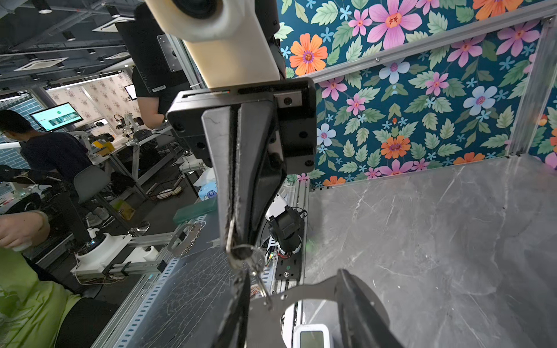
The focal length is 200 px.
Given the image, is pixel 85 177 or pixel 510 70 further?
pixel 85 177

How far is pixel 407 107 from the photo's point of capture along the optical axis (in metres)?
0.667

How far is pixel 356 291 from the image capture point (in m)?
0.076

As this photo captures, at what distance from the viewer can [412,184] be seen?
2.185 ft

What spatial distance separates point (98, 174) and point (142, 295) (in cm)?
226.8

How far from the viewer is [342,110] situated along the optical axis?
2.300 feet

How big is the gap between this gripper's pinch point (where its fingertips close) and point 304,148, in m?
0.092

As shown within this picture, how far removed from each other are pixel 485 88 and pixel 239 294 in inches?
34.07

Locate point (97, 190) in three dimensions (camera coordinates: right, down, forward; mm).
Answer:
(-2085, 229, 2087)

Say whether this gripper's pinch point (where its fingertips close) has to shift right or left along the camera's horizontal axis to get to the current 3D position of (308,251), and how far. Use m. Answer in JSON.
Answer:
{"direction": "right", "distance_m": 0.050}

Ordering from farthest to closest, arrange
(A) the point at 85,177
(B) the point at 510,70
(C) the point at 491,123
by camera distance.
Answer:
1. (A) the point at 85,177
2. (C) the point at 491,123
3. (B) the point at 510,70

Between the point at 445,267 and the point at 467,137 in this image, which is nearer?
the point at 445,267

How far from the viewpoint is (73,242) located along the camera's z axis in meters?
0.764

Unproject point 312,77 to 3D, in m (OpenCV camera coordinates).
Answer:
(0.065, -0.273, 0.628)

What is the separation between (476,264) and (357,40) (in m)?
0.616

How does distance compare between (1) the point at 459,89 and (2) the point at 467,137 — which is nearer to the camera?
(1) the point at 459,89

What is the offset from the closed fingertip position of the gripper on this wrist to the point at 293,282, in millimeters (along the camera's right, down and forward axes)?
(6, 231, 418)

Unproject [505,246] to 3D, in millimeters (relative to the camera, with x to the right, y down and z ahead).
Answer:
(480, 168, 439)

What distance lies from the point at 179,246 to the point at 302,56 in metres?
0.772

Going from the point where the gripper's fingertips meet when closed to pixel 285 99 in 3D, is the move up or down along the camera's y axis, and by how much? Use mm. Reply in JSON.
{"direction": "up", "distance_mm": 95}

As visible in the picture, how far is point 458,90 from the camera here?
621mm

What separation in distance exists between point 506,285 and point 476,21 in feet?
2.021

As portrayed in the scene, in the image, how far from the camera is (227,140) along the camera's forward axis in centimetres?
11.2

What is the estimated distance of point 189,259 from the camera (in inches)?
26.62

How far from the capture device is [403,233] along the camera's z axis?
0.535 m

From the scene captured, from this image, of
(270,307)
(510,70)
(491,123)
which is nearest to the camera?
(270,307)

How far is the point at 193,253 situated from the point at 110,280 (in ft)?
1.146
